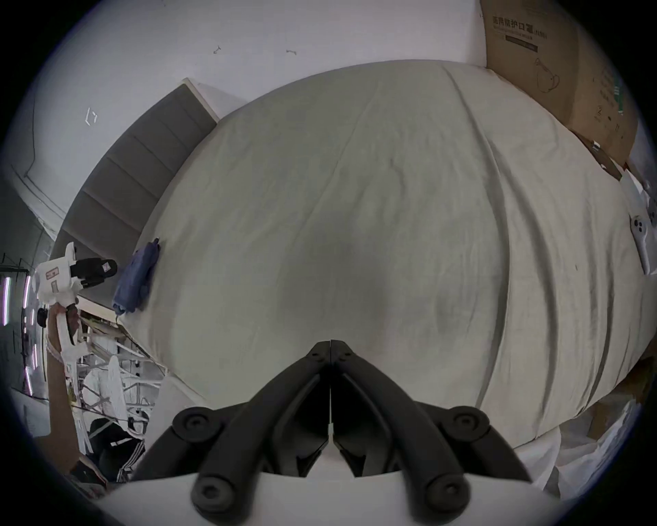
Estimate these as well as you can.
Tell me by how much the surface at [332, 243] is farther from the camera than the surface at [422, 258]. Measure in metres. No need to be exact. 0.04
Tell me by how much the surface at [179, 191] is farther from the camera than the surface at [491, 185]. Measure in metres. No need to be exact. 0.31
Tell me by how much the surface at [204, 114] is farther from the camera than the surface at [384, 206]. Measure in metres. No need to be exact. 0.52
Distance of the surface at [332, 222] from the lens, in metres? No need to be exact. 0.22
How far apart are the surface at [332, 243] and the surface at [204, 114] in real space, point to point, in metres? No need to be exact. 1.20
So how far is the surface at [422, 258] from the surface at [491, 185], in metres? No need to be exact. 0.14
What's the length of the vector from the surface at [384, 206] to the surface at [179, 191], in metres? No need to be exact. 0.63
